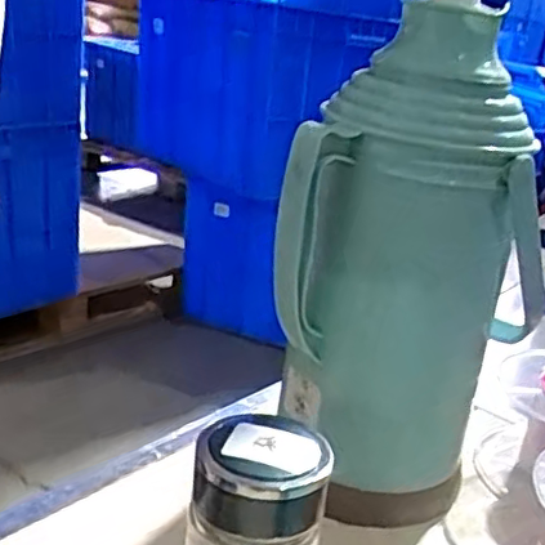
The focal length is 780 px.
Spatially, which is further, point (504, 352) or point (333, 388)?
point (504, 352)

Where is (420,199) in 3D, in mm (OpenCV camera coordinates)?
(108, -53, 565)

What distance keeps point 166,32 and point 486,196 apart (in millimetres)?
1442

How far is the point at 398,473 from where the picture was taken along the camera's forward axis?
600 mm

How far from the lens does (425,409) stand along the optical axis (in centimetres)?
59.3

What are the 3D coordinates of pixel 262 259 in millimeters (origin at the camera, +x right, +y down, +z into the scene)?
(-22, -28, 1747)

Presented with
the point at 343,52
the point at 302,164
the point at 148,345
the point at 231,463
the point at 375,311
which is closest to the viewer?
the point at 231,463

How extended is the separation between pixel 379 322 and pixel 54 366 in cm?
132.7

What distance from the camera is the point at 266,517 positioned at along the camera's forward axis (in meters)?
0.363

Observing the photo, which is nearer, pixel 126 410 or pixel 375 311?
pixel 375 311

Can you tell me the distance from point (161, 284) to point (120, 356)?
0.364 metres

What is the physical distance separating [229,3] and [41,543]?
1.171 meters

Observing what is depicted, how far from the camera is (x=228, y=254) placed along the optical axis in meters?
1.846

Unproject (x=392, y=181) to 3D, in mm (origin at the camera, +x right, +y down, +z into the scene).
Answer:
(90, -68, 583)

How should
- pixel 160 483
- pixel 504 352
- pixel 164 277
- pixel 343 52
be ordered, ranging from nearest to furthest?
pixel 504 352
pixel 160 483
pixel 343 52
pixel 164 277

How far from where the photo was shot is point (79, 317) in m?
1.835

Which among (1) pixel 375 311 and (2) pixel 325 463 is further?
(1) pixel 375 311

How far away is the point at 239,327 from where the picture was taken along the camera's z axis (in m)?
1.825

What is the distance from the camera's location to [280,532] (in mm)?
362

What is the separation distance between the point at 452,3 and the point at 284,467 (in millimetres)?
333

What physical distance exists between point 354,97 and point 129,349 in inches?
54.04

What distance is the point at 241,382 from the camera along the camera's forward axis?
1708mm

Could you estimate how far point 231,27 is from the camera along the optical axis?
5.564ft
